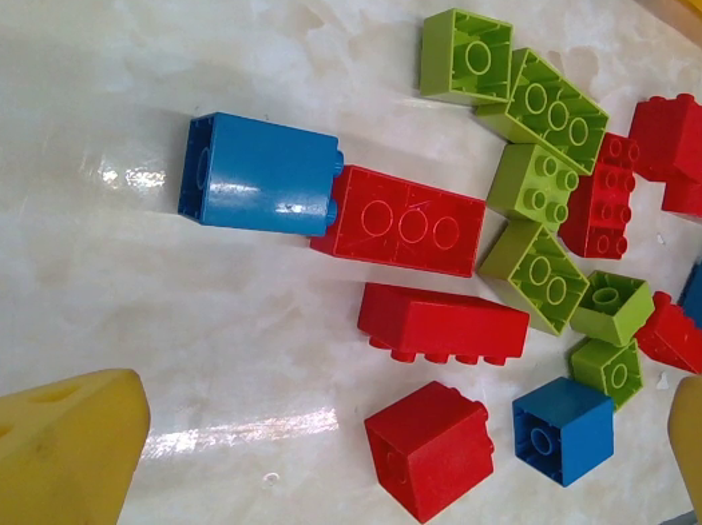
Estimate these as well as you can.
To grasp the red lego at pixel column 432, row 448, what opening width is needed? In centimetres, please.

5.2 centimetres or so.

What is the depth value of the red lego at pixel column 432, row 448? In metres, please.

About 0.197 metres.

